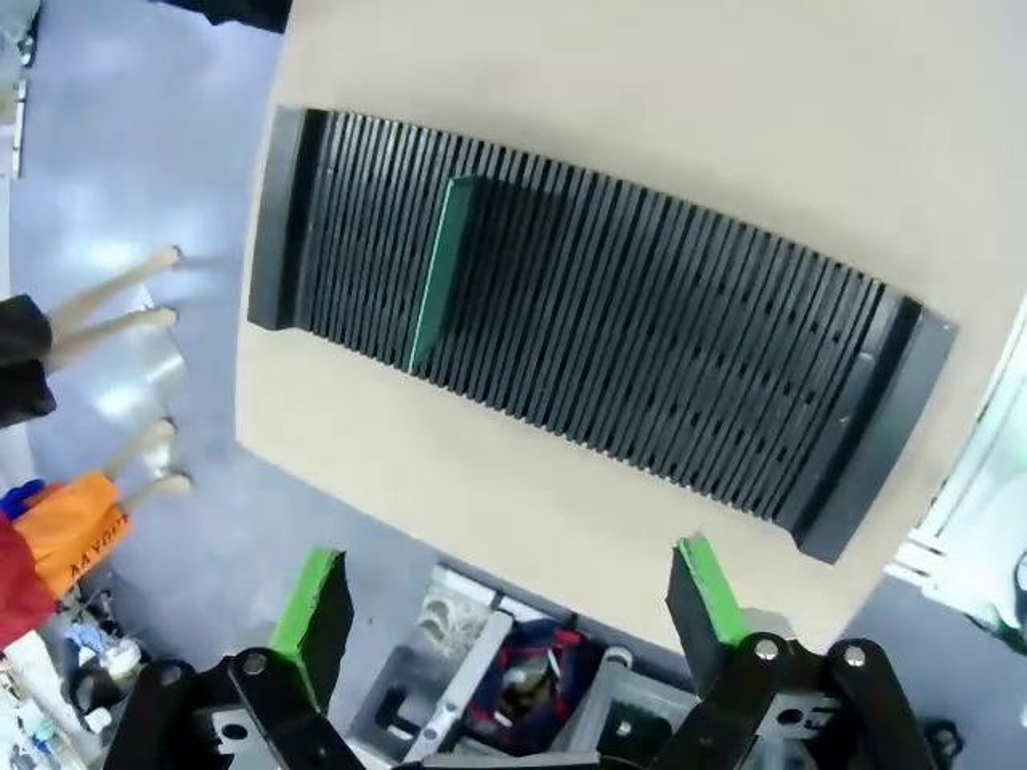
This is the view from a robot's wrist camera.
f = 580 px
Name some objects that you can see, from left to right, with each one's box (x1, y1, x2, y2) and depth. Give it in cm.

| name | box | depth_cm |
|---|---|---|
| orange bag | [13, 472, 132, 598] | 149.7 |
| black slotted rack | [249, 109, 955, 561] | 34.8 |

